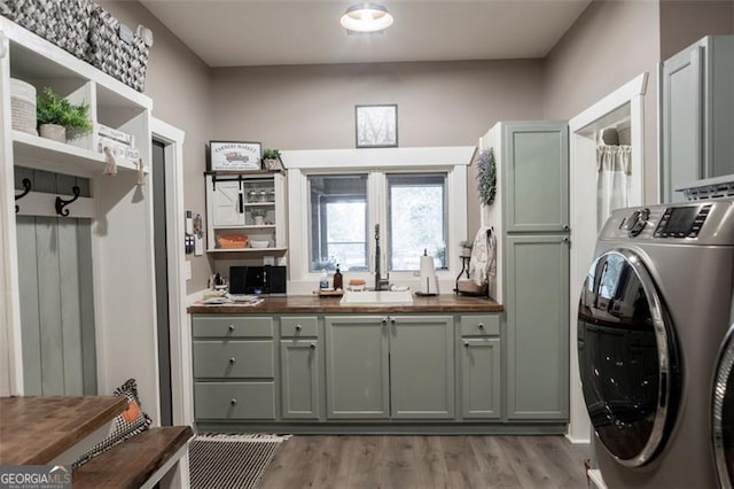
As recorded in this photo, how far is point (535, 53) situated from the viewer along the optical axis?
11.1 ft

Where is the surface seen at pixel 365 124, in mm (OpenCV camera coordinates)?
(-14, -976, 3594)

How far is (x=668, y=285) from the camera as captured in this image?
1138 mm

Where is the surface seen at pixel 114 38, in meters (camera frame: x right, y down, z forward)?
(-1.00, -0.81, 1.75)

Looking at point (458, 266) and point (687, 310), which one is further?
point (458, 266)

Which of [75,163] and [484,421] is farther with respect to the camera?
[484,421]

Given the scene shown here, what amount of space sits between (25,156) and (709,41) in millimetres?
2357

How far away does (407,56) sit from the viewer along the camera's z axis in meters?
3.43

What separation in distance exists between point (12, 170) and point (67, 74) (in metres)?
0.53

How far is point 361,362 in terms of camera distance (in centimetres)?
301

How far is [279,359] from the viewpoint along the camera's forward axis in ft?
9.97

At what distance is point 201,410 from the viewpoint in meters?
3.06

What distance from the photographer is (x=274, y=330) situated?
9.95 ft

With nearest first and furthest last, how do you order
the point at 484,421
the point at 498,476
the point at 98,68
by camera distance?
the point at 98,68 < the point at 498,476 < the point at 484,421

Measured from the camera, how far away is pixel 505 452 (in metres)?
2.78

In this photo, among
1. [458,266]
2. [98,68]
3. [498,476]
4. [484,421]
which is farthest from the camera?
[458,266]

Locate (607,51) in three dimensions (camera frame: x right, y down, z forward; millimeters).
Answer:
(1310, -1054, 2406)

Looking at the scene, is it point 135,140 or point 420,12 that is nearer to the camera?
point 135,140

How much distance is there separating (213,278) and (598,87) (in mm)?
2961

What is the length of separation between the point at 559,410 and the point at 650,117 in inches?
76.4

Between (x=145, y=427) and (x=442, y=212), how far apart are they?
2604mm

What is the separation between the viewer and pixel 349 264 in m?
3.73

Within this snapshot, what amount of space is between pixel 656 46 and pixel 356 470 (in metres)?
2.65
